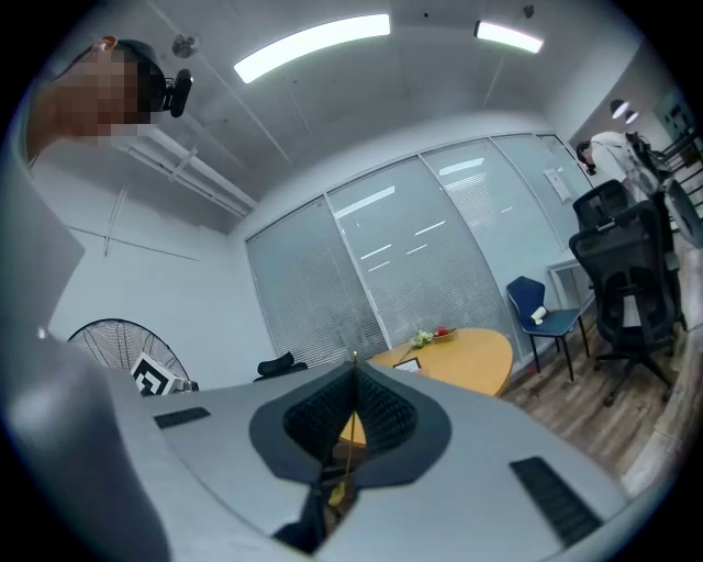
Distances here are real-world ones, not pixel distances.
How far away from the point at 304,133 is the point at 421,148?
5.192 ft

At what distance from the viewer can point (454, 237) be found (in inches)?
51.76

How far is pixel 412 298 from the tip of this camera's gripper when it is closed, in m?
1.332

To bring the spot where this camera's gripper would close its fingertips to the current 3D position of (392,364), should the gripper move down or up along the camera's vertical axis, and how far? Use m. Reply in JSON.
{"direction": "down", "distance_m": 0.457}

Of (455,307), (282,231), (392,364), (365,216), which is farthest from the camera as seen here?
(282,231)

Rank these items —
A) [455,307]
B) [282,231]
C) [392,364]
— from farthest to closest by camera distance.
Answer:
[282,231], [455,307], [392,364]

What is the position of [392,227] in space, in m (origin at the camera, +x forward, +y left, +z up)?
(1.441, -0.352, 0.490)

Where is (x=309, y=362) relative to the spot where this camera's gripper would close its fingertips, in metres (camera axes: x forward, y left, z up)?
(1.360, 0.418, -0.721)

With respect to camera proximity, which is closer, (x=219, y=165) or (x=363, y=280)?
(x=363, y=280)

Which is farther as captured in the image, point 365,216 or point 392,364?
point 365,216

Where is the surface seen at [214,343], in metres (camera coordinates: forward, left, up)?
(1.163, 1.224, -0.540)

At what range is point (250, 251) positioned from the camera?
68.98 inches

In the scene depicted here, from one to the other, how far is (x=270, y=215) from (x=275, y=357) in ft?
5.124

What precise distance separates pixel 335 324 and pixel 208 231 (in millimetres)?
1877

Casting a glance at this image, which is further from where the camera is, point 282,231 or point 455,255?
point 282,231

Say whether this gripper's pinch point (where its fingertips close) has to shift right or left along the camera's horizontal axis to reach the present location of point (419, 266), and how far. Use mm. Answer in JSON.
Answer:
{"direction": "right", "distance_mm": 563}

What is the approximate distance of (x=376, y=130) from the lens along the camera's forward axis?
5.256 ft

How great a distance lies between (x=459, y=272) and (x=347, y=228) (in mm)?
1081

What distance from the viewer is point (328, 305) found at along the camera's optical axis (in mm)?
1491

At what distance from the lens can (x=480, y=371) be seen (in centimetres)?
47.8

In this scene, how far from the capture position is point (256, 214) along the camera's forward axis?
1.795 meters

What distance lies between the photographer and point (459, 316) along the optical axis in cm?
123.7

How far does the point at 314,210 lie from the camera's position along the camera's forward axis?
64.46 inches

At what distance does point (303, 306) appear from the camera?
153.8 cm

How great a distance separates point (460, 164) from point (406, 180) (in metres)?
0.663

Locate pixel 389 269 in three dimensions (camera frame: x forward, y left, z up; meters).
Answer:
(1.407, -0.307, 0.107)

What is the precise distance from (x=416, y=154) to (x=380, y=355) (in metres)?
2.017
